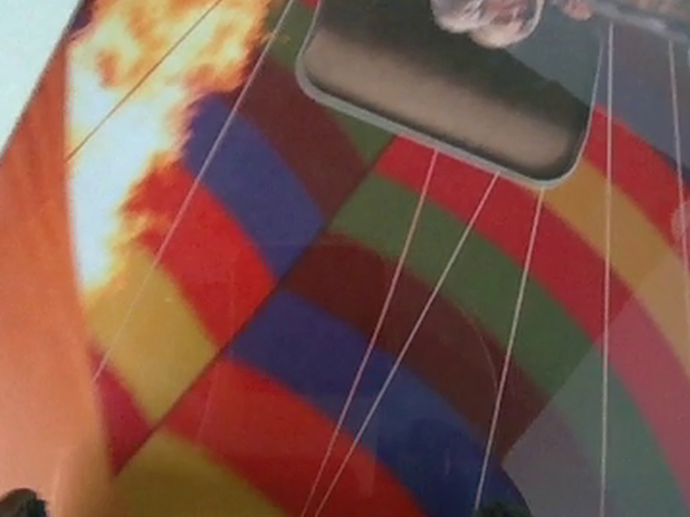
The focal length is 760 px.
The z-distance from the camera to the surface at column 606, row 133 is 11.3 cm.
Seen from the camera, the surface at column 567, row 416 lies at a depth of 10.9 cm.
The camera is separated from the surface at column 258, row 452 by 10.5 cm.
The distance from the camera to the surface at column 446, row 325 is 10.9 cm.
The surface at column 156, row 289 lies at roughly 10.5 cm from the camera.
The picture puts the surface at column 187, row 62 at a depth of 10.8 cm.
